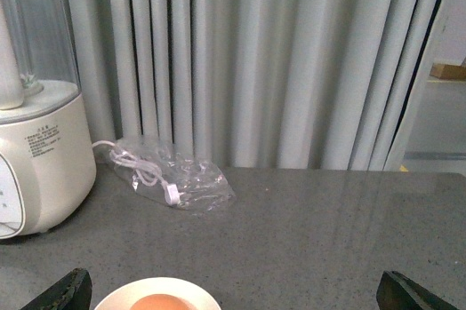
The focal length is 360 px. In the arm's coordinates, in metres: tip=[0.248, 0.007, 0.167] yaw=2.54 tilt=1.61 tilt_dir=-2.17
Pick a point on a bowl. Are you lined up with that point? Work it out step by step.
Bowl: pixel (107, 309)
Spot straight below the gripper: below the image
Offset right in the image: about -0.098 m
Offset up in the image: about 0.158 m
Image right, in the arm's axes = (cos(yaw), sin(yaw)) = (cos(2.54), sin(2.54)) = (-0.824, 0.566)
Image up, in the arm's axes = (-sin(yaw), cos(yaw)) = (-0.566, -0.824)
Move = offset right * image right + offset up * image up = -0.098 * (-0.824, 0.566) + 0.158 * (-0.566, -0.824) = (-0.009, -0.186) m
Target = tip + move = (0.248, 0.007) + (-0.009, -0.186) = (0.239, -0.179) m
Length of the move = sqrt((-0.009)^2 + (-0.186)^2) = 0.186 m
Lined up (within 0.02 m)? 0.186 >= 0.02, so no
